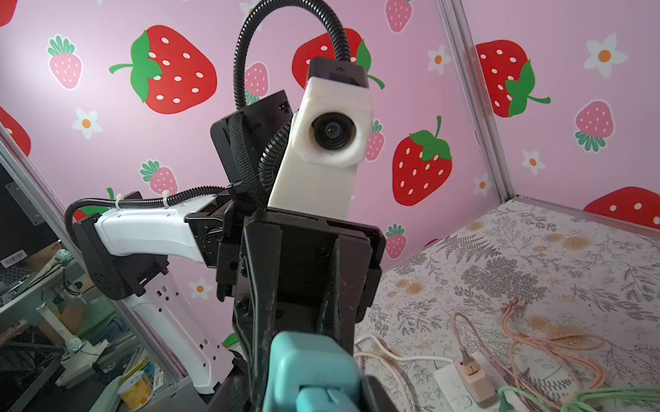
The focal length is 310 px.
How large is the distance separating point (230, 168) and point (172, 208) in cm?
10.5

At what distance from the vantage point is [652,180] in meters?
0.571

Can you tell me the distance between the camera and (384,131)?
806 mm

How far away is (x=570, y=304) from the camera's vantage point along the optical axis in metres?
0.519

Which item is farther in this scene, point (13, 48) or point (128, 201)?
point (13, 48)

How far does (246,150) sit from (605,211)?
754 millimetres

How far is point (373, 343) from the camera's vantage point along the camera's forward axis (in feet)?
2.028

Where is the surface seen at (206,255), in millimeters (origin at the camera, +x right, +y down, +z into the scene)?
(-131, 49, 307)

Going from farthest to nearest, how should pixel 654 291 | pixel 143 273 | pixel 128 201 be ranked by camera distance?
1. pixel 654 291
2. pixel 143 273
3. pixel 128 201

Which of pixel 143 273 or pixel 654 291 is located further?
pixel 654 291

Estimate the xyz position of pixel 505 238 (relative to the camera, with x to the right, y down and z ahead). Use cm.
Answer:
(38.5, 6.9, 72.3)

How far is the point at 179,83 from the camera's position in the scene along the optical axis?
2.204 feet

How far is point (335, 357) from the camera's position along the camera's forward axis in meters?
0.091

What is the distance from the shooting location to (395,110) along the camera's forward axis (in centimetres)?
80.2

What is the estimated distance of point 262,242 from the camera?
6.13 inches

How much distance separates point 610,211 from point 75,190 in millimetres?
1149

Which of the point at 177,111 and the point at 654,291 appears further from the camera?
the point at 177,111

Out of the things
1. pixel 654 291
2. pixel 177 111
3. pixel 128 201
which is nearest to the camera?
pixel 128 201

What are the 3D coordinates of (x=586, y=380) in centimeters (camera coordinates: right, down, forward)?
(32.4, 21.0, 41.6)

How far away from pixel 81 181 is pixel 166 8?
41.2 centimetres

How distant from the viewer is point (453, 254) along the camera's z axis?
0.755 metres

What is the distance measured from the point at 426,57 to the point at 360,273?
2.510 feet
